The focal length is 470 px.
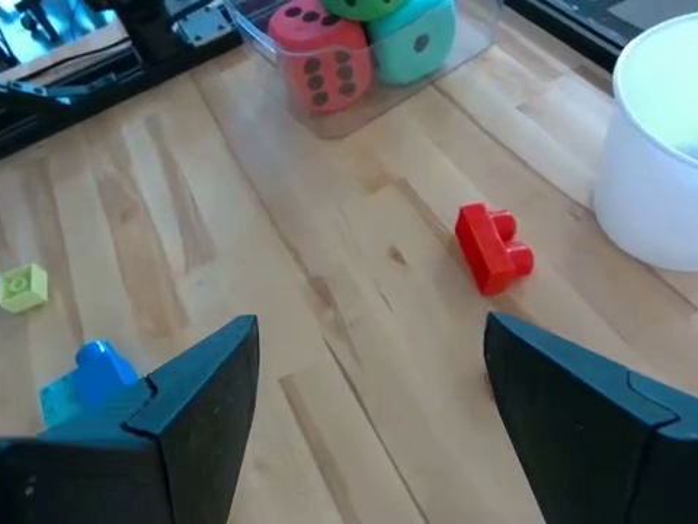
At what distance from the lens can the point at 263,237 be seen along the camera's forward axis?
415 millimetres

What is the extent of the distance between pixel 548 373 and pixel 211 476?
0.190ft

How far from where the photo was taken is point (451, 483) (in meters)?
0.292

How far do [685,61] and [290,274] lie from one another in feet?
1.053

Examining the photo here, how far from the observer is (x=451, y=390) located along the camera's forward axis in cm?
32.2

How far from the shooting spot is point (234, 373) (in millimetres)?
84

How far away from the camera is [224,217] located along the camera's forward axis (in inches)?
17.11

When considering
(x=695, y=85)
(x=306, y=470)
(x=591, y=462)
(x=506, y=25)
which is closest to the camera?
(x=591, y=462)

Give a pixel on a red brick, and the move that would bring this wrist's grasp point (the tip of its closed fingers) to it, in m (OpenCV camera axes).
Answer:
(495, 248), offset (0.096, -0.028, 0.229)

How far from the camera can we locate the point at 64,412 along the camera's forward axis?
33.2 cm

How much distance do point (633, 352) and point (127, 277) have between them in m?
0.401

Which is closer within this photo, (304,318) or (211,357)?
(211,357)

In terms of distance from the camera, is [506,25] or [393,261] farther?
[506,25]

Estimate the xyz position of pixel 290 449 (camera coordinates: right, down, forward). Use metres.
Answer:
(-0.040, 0.126, 0.317)

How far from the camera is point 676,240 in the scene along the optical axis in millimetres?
312

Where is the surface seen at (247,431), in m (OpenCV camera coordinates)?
(-0.021, 0.035, 0.096)

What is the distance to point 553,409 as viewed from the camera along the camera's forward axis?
8.0cm

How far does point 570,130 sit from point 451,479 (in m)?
0.315
